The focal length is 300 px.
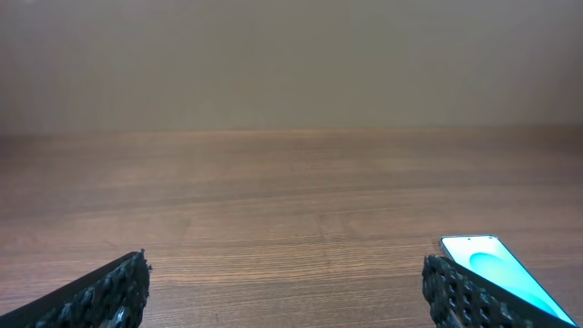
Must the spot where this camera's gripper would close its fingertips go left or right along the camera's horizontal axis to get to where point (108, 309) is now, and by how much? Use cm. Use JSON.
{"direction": "left", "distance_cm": 4.7}

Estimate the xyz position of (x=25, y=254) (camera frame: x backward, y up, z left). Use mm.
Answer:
(-320, -98, 291)

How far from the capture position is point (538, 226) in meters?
0.37

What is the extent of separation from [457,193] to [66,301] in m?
0.47

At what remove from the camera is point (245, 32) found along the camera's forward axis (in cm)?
53.1

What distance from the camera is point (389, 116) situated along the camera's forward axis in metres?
0.64

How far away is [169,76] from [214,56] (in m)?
0.09

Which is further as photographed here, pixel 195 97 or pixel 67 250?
pixel 195 97

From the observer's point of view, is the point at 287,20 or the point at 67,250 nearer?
the point at 67,250

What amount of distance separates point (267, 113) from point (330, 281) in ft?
1.30

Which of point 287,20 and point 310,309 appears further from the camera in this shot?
point 287,20

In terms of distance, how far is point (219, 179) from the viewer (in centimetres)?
46.2

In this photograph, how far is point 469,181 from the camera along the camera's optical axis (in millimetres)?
463

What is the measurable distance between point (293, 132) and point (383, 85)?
0.21 metres

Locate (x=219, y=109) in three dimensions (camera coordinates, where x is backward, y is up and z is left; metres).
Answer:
(-0.599, 0.111, 0.148)

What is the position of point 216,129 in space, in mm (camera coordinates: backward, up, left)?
(-620, 73, 159)

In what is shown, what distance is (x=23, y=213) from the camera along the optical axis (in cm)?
38.1

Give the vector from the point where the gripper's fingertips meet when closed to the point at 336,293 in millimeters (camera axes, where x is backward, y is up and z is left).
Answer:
(-190, -91, -44)

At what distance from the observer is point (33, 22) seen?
49.7 cm

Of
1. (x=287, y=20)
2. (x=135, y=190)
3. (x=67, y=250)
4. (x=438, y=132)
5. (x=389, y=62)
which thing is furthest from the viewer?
(x=438, y=132)

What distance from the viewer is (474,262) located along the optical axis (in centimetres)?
31.0

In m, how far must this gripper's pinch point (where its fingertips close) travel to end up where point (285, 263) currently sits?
0.23

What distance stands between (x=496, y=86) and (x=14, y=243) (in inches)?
33.45

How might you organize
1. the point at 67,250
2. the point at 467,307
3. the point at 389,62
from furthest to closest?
the point at 389,62
the point at 67,250
the point at 467,307

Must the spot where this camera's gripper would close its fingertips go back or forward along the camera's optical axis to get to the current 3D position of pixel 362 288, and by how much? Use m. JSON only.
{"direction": "forward", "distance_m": 0.196}

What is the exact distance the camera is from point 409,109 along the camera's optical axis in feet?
2.09
